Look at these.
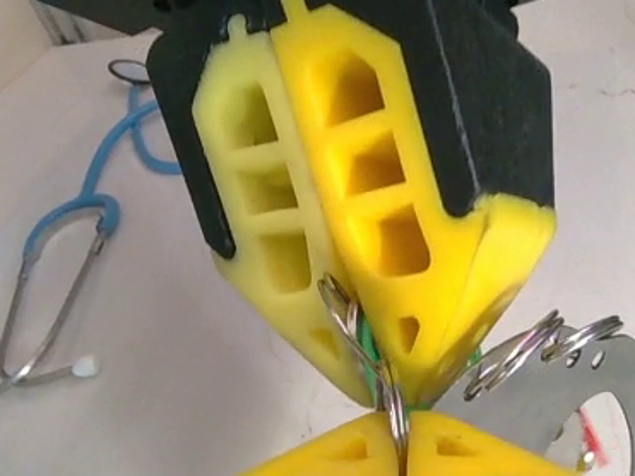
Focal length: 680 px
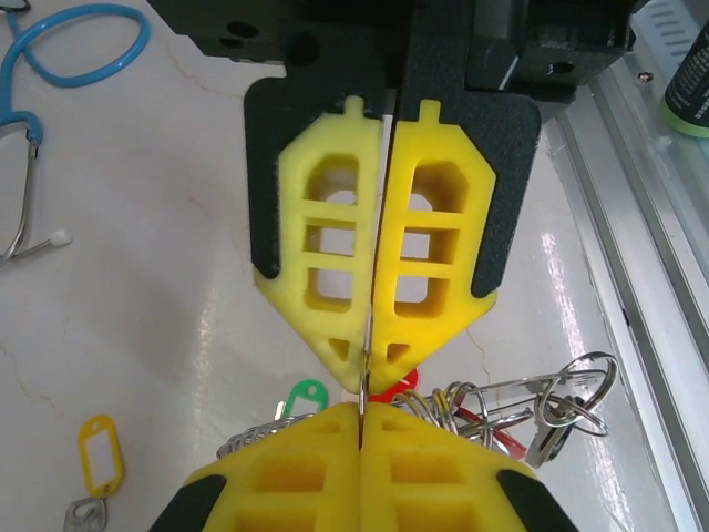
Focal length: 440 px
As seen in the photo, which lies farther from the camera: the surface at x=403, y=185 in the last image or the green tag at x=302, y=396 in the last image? The green tag at x=302, y=396 in the last image sits farther back.
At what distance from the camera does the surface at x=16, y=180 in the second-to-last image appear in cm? 58.7 cm, roughly.
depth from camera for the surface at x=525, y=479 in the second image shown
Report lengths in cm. 6.3 cm or so.
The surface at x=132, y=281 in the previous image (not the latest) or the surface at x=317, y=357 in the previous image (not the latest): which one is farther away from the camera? The farther one is the surface at x=132, y=281 in the previous image (not the latest).
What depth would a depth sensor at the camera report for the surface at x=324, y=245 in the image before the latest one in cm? It's roughly 10.4 cm from the lens.
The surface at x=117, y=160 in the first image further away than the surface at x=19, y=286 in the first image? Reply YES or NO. YES
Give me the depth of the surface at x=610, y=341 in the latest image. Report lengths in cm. The surface at x=610, y=341 in the latest image sits about 23.8 cm away.
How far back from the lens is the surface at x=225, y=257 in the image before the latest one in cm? I'd say 11.5 cm.
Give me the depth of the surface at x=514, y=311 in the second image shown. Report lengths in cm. Its depth is about 25.4 cm.
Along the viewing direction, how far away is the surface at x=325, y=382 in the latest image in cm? It's roughly 25.4 cm from the lens.
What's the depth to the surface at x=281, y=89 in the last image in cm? About 7.8 cm from the camera.
